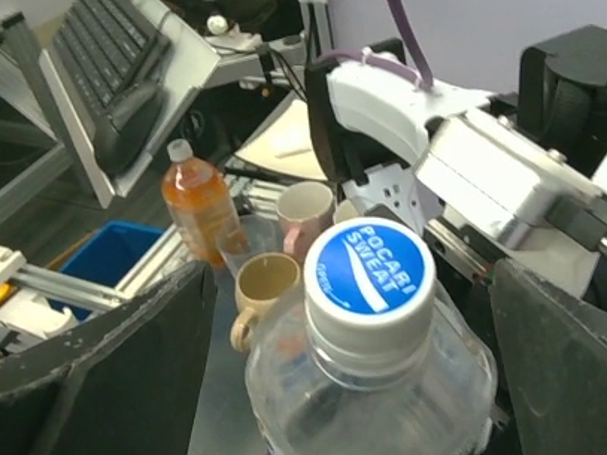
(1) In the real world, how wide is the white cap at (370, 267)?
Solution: The breadth of the white cap at (370, 267) is about 0.027 metres.
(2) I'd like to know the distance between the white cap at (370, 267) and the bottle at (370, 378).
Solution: The actual distance between the white cap at (370, 267) and the bottle at (370, 378) is close to 0.027 metres.
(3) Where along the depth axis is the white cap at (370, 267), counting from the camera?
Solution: By my estimate, the white cap at (370, 267) is 0.129 metres from the camera.
